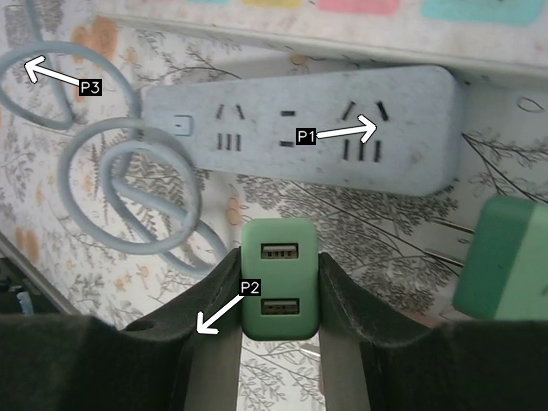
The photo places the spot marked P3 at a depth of 40.4 cm.
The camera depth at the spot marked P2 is 7.4 cm.
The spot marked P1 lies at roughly 13.5 cm from the camera.
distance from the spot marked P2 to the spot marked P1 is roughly 9.6 cm
